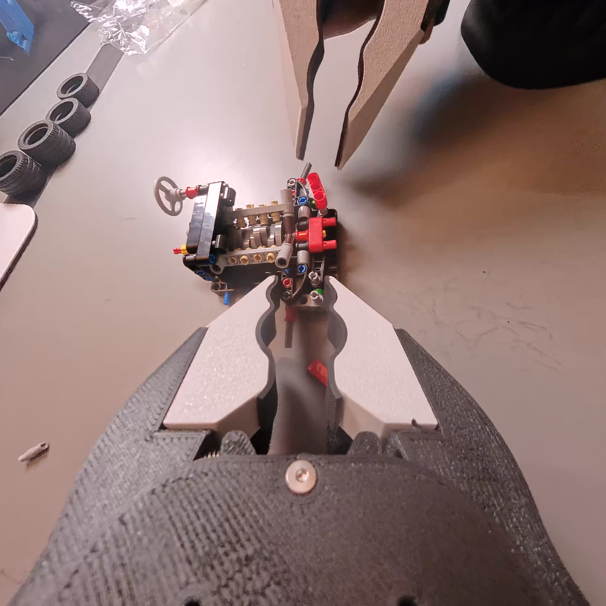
Input: From the camera's point of view, is the point at (11, 415) or the point at (222, 599) farther away? Tell me briefly.
Output: It would be the point at (11, 415).
Input: Say which is nearer to the lens: the point at (242, 239) or the point at (364, 346). Tell me briefly.
Output: The point at (364, 346) sits closer.
Input: the point at (539, 231) further from lens than the point at (581, 349)
Output: yes
Input: Say the depth of the point at (90, 397). Tell me briefly.
Output: 174 mm.
Input: What distance separates the point at (222, 599) from the point at (364, 346)? Tell me briefly.
Output: It's about 67 mm.
